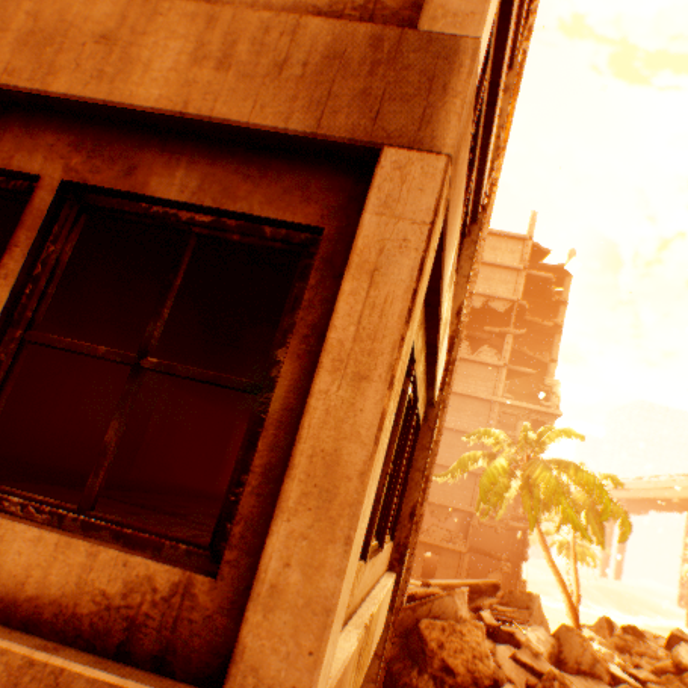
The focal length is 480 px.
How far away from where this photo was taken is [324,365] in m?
1.96

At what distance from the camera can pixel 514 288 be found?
42615 mm

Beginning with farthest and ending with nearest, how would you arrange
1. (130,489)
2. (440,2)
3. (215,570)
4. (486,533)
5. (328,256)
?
1. (486,533)
2. (130,489)
3. (440,2)
4. (328,256)
5. (215,570)

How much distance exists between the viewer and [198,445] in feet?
54.1

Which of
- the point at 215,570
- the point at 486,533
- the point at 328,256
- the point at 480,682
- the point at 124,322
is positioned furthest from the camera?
the point at 486,533

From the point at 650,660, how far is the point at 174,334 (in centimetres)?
2527

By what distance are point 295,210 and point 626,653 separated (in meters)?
26.1

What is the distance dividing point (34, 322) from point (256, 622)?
70.4 inches

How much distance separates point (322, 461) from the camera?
183 centimetres

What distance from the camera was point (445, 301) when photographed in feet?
12.9

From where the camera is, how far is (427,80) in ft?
7.73

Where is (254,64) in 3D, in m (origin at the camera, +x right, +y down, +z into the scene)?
(-0.41, -1.33, 2.55)

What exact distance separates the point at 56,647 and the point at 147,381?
12121 mm

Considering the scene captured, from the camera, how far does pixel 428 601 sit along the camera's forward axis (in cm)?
1187

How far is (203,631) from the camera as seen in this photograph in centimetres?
180

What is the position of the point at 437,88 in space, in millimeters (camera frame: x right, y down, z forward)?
(446, -1163, 2330)

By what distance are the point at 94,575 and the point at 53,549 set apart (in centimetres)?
21

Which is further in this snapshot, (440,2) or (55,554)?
(440,2)

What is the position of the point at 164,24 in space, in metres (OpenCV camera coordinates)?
(-0.88, -1.58, 2.73)

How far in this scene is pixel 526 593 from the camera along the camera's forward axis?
603 inches

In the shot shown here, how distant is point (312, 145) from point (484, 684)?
40.1ft

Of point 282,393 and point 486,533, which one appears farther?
point 486,533

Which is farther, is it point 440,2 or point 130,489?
point 130,489
